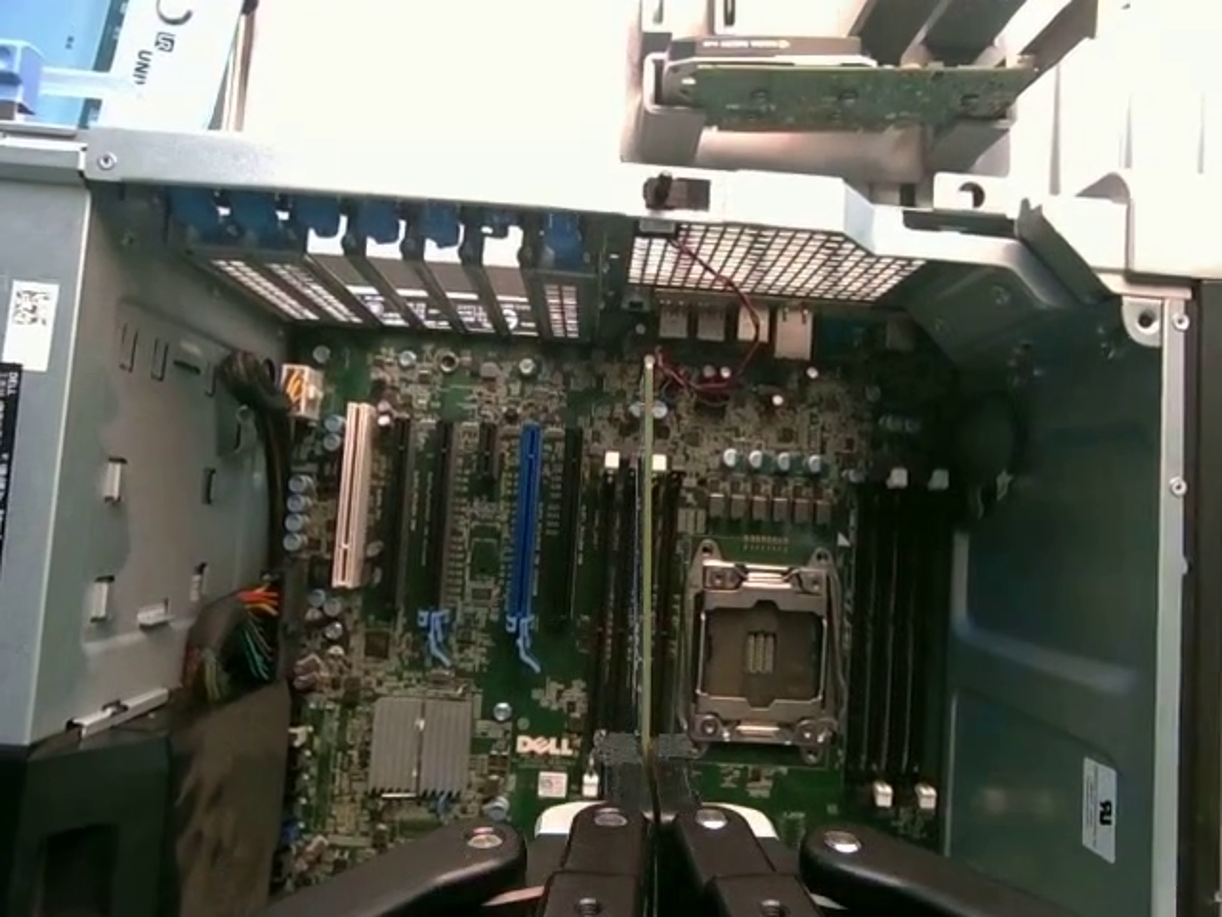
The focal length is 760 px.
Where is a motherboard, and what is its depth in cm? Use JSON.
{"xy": [537, 533], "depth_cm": 36.2}
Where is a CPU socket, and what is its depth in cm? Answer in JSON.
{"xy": [766, 663], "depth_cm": 36.0}
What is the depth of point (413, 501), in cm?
36.2
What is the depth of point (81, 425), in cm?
22.5
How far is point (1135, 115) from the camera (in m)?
0.410
